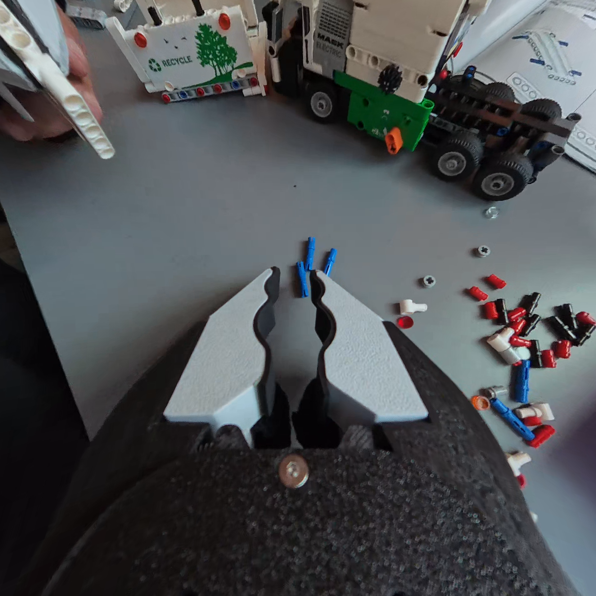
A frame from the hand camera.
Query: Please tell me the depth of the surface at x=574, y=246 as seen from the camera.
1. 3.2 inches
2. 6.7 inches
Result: 2.
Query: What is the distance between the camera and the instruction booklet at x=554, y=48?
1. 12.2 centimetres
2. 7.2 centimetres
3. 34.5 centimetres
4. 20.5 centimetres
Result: 4.
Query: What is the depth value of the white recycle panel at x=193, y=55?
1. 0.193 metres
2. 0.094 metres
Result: 1.
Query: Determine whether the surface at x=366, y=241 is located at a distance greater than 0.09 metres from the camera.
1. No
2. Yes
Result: 2.
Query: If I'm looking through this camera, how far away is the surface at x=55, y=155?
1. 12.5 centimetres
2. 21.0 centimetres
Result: 2.
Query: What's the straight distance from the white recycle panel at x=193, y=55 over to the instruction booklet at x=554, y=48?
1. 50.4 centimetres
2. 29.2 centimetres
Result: 2.
